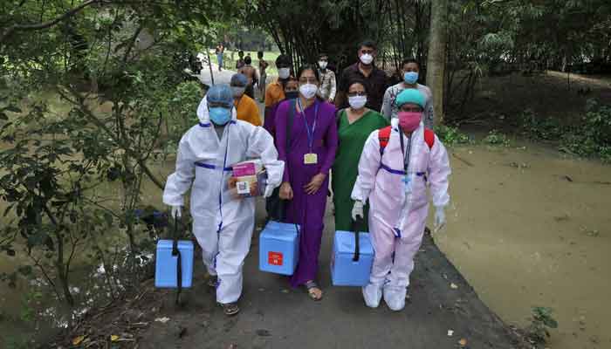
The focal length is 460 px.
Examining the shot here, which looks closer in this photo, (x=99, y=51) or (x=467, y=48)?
(x=99, y=51)

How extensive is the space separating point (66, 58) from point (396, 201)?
9.27 ft

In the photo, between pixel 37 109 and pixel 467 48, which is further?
pixel 467 48

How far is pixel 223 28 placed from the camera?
5.38 m

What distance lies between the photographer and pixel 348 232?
3492 millimetres

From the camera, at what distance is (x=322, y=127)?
3523 mm

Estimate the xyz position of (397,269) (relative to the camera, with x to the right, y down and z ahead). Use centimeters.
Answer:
(68, 69, 335)

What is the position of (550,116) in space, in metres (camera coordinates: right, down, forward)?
(6.22, -1.47, 11.62)

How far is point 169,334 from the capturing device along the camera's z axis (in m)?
3.16

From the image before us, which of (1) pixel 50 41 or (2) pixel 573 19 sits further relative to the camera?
(2) pixel 573 19

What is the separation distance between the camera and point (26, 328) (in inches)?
161

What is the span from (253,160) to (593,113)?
354 inches

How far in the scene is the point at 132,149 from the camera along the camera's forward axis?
4.15 m

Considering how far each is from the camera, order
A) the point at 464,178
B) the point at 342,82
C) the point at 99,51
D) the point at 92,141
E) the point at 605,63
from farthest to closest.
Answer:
the point at 605,63, the point at 464,178, the point at 342,82, the point at 99,51, the point at 92,141

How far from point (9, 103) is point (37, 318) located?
2.15 metres

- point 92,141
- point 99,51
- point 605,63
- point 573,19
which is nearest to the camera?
point 92,141

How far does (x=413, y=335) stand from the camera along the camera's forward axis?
316cm

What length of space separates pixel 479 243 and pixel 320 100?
284cm

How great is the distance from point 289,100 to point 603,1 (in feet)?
26.0

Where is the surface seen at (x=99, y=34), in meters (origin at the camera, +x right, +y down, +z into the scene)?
(-1.63, -1.11, 3.62)

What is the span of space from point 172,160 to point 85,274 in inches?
149

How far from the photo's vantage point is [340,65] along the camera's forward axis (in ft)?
41.1

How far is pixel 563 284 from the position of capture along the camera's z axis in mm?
4367
